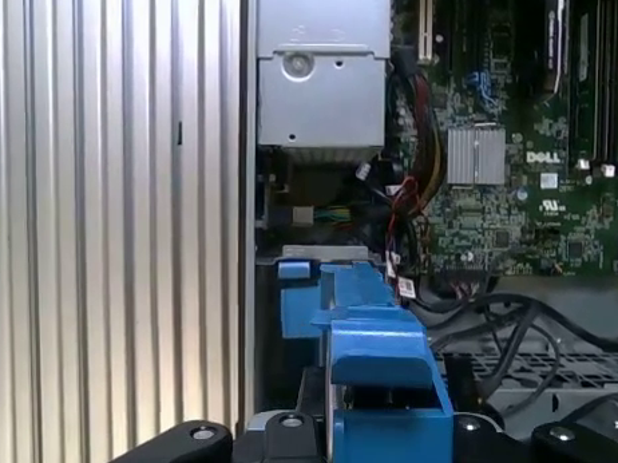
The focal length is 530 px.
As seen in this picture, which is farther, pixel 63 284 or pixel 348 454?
pixel 63 284

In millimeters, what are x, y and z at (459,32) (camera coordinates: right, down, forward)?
(114, -150, 395)

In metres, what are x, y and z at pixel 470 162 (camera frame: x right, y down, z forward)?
(0.122, -0.052, 0.398)

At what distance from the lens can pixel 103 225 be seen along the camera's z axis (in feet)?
1.395

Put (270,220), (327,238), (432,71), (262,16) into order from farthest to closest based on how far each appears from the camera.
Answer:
(432,71)
(327,238)
(270,220)
(262,16)

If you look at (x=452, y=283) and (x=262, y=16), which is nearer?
(x=262, y=16)

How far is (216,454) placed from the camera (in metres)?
0.108

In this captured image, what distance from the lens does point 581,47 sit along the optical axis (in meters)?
0.386

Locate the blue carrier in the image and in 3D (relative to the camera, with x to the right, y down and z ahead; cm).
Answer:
(387, 422), at (1.6, 3.8, 10.5)

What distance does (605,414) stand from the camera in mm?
291

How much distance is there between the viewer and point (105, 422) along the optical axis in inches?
16.87

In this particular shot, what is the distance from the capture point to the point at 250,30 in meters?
0.253

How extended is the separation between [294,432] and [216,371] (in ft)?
1.085

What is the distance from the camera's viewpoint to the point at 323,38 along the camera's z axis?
0.841 feet

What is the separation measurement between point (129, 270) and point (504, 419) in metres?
0.297

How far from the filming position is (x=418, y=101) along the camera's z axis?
0.335 metres

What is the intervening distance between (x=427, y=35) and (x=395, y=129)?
0.072m

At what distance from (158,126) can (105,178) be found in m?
0.060
